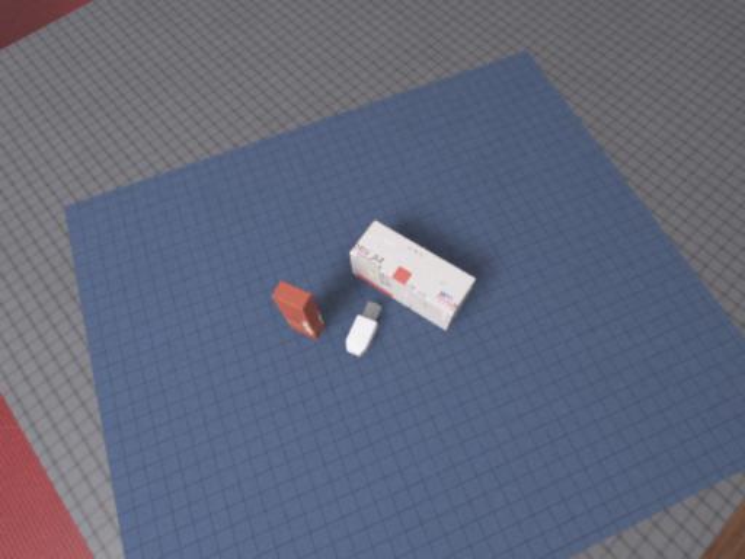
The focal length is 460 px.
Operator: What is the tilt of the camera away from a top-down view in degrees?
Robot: roughly 23 deg
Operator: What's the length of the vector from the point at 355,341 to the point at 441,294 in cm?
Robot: roughly 8 centimetres
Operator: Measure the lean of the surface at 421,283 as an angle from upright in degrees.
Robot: roughly 89 deg
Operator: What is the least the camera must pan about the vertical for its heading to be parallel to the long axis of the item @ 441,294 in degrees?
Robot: roughly 53 deg
